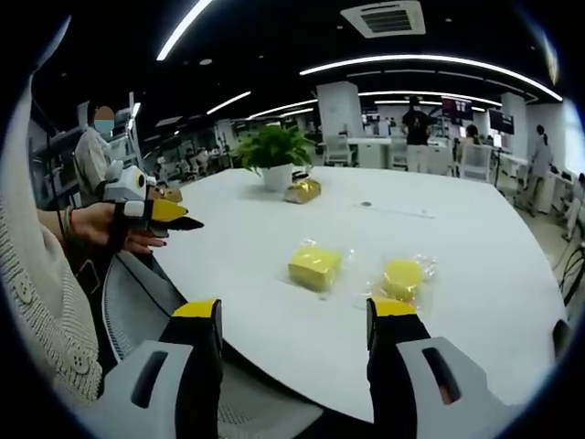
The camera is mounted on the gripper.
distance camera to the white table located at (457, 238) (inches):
15
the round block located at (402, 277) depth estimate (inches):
11
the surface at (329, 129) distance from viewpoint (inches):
202
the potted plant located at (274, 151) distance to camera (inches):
31
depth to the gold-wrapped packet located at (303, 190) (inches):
29
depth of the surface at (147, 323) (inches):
8
